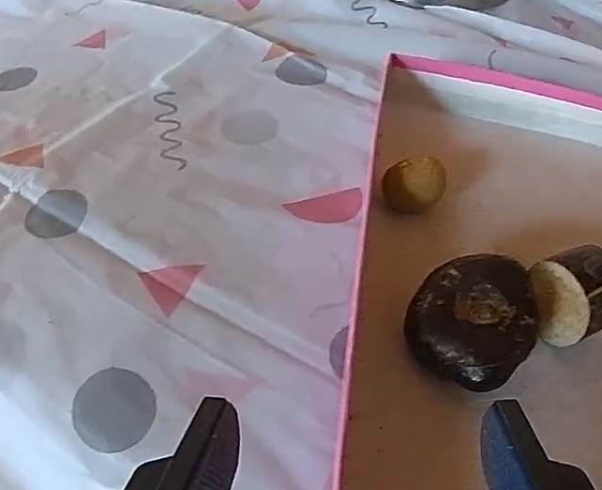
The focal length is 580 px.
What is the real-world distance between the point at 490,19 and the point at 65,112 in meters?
0.31

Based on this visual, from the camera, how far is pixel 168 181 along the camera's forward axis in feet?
0.86

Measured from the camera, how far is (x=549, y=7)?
0.46 meters

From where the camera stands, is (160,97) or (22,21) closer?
(160,97)

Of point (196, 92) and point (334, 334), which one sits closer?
point (334, 334)

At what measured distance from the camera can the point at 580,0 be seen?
46.3 centimetres

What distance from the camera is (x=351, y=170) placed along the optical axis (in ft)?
0.92

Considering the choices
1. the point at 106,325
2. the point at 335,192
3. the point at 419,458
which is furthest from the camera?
the point at 335,192

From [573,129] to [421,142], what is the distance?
0.325ft

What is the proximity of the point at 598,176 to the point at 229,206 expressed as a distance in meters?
0.20

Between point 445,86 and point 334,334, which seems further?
point 445,86

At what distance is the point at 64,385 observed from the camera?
0.625 feet

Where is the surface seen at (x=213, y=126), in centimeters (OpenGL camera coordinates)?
(-4.7, 6.2, -29.7)

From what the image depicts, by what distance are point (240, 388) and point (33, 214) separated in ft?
0.42

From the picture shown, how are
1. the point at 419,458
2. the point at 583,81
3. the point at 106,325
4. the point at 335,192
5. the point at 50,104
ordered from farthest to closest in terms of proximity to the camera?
the point at 583,81 → the point at 50,104 → the point at 335,192 → the point at 106,325 → the point at 419,458

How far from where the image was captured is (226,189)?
26.3 cm

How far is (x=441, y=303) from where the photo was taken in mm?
192

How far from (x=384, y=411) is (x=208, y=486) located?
10.5 centimetres

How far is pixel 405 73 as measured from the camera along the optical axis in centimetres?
30.6

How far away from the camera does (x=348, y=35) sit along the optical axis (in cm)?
36.5

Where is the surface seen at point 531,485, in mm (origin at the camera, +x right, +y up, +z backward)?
(37, -39, -82)

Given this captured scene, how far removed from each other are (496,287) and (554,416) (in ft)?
0.18

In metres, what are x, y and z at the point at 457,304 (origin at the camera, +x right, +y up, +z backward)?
(0.053, -0.020, -0.191)
